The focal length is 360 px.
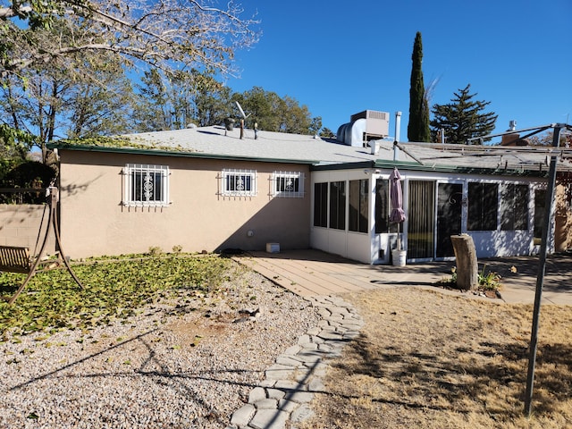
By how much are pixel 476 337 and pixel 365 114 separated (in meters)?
15.0

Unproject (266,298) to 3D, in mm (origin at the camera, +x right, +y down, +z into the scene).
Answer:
(-325, 1427, 6105)

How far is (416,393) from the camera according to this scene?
3.15 metres

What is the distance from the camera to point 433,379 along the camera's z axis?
134 inches

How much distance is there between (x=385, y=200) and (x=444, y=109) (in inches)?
1326

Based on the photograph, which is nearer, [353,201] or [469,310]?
[469,310]

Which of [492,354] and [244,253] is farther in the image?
[244,253]

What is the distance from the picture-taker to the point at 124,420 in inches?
107

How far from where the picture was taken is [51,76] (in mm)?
14000

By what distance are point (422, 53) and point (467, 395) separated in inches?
1070

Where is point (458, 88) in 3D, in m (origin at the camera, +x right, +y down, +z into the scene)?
(18.24, -13.24, 38.12)

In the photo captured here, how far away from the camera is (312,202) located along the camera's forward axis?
12039 millimetres

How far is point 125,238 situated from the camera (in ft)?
32.6

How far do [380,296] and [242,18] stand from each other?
731 centimetres

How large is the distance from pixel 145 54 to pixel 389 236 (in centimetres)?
771

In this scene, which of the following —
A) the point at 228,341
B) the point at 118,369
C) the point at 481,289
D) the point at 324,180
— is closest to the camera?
the point at 118,369

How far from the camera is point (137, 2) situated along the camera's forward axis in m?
8.62

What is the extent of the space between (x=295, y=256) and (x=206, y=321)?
18.4 ft

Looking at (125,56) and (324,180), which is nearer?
(125,56)

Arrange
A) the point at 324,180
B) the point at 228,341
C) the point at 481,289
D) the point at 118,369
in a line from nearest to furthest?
1. the point at 118,369
2. the point at 228,341
3. the point at 481,289
4. the point at 324,180

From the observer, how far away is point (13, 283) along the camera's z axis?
6.82m

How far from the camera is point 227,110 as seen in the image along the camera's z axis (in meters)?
32.3

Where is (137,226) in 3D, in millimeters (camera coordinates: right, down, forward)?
(-4139, 336, 10055)
